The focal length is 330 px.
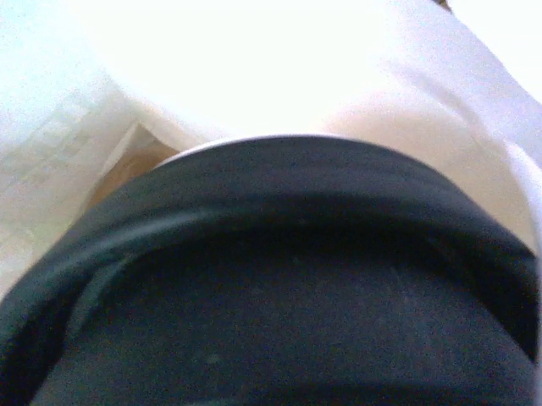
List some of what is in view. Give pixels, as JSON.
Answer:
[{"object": "takeout coffee", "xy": [279, 280]}]

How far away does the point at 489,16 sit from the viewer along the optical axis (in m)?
0.34
